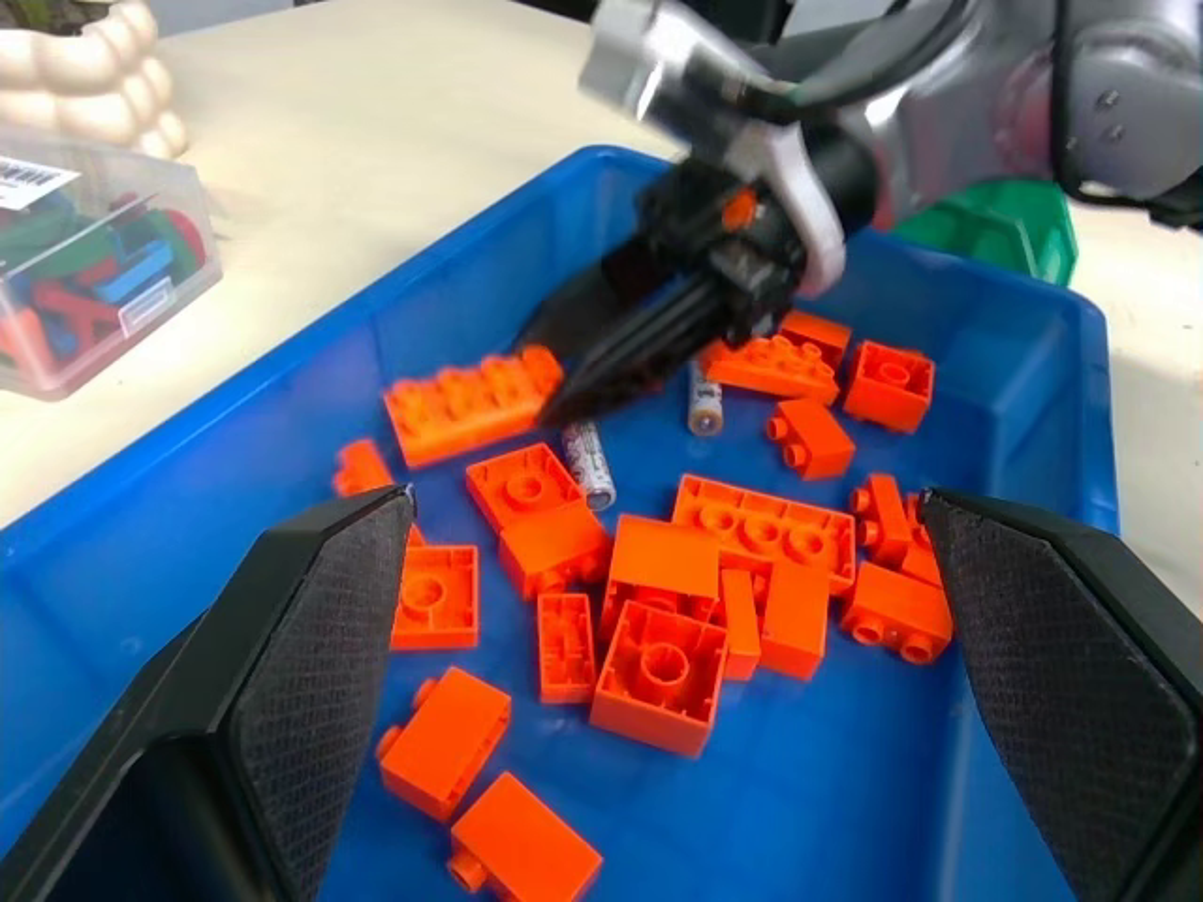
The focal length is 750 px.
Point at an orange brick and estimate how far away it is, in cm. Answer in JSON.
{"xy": [433, 756], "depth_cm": 17.8}
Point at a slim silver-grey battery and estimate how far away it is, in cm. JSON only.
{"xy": [583, 440], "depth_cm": 26.2}
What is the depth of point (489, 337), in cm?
30.5
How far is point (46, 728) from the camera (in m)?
0.175
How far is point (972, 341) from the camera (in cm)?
32.1
